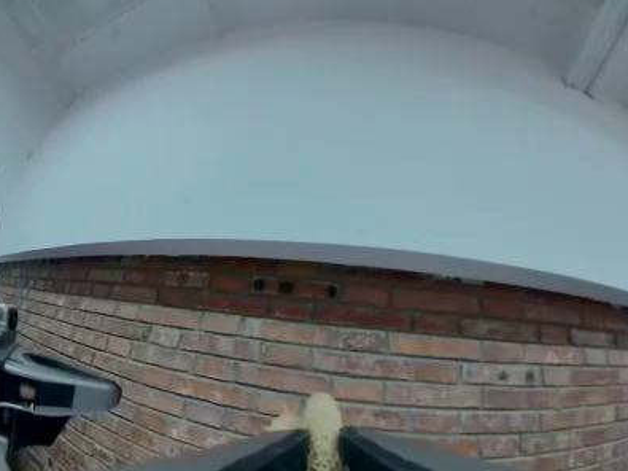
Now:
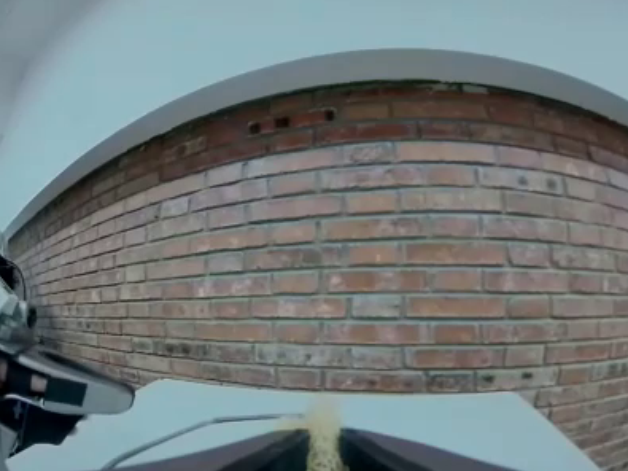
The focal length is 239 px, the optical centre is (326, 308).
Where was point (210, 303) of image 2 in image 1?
[181, 446]
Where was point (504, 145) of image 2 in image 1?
[491, 340]
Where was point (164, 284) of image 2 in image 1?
[138, 408]
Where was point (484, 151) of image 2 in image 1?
[471, 347]
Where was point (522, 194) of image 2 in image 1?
[500, 390]
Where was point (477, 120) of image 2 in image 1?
[469, 314]
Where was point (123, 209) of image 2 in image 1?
[113, 310]
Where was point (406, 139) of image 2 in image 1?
[399, 330]
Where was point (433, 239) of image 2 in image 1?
[410, 433]
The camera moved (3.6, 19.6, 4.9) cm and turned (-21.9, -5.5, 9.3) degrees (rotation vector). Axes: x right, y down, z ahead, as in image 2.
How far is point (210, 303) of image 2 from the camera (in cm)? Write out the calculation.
Match in image 1: (181, 446)
Lens distortion: too large to triangulate
Depth ≈ 59.7 cm
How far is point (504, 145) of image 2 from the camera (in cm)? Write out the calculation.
Match in image 1: (491, 340)
Lens distortion: too large to triangulate
Depth ≈ 42.1 cm
